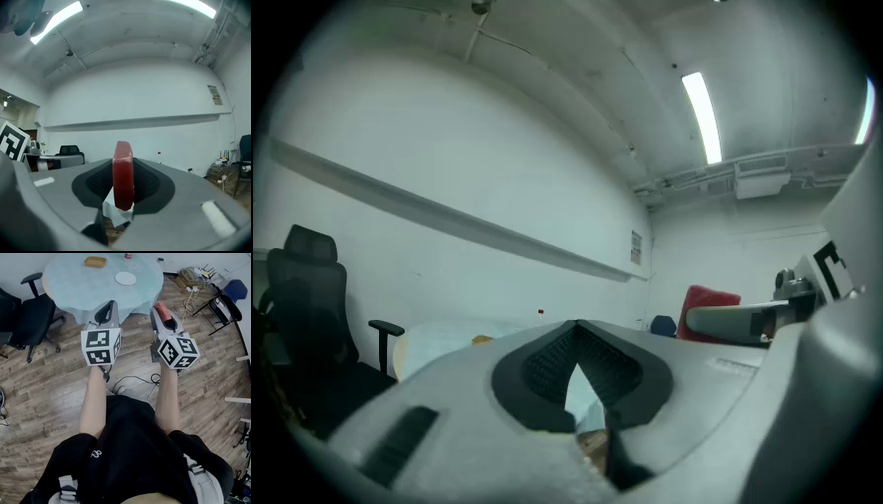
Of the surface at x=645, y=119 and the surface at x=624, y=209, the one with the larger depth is the surface at x=624, y=209.
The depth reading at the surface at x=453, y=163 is 0.8 m.
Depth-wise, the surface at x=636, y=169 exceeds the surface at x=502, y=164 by 1.0 m.
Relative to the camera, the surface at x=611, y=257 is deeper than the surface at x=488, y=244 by 0.8 m.
